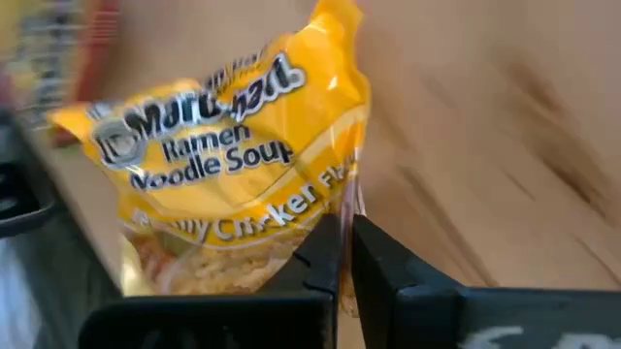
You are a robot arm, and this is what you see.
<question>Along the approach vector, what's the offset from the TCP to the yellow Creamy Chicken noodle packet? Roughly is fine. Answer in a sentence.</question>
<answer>The along-axis distance from the fingertips to the yellow Creamy Chicken noodle packet works out to 1 cm.</answer>
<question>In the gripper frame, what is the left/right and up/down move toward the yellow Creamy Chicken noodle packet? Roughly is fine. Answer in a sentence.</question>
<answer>To point right at the yellow Creamy Chicken noodle packet, I need to shift 4 cm left and 2 cm up.</answer>
